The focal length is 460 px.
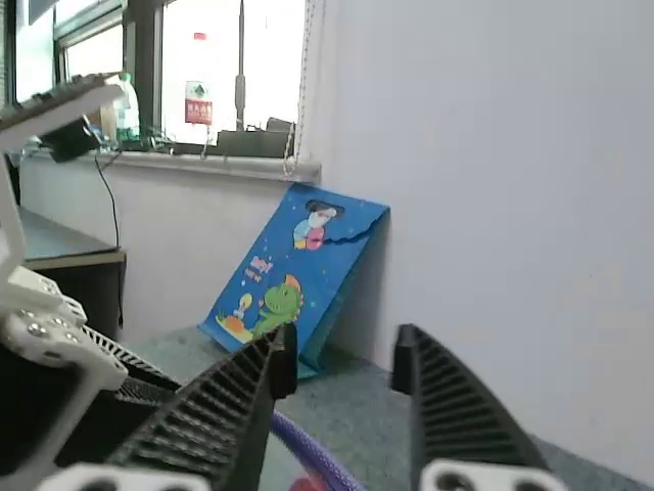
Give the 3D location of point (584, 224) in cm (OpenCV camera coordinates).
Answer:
(23.5, -2.0, 44.0)

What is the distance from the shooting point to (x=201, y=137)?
3.070ft

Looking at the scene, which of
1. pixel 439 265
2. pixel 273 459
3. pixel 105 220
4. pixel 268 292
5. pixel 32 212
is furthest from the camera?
pixel 32 212

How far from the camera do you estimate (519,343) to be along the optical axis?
48.9 centimetres

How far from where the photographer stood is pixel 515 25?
1.559 feet

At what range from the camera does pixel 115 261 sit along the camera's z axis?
1.131 m

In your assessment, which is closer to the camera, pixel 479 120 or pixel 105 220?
pixel 479 120

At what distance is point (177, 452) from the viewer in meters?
0.080

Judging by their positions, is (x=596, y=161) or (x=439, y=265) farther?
(x=439, y=265)

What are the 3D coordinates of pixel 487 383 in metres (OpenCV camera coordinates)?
(0.169, 0.153, 0.517)

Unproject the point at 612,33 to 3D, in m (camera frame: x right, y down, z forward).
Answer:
(0.248, -0.191, 0.415)

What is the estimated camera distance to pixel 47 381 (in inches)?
5.54

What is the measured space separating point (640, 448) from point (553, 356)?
4.14 inches

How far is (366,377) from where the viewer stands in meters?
0.585

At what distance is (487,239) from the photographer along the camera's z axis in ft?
1.660

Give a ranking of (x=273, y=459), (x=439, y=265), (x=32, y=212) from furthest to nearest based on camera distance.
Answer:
(x=32, y=212)
(x=439, y=265)
(x=273, y=459)

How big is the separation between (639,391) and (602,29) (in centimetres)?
33.0

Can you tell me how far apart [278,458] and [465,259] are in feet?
0.945

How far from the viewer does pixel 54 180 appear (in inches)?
55.75

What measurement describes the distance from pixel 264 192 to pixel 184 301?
0.336m

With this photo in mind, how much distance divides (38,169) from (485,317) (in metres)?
1.564

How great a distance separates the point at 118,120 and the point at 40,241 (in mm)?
370
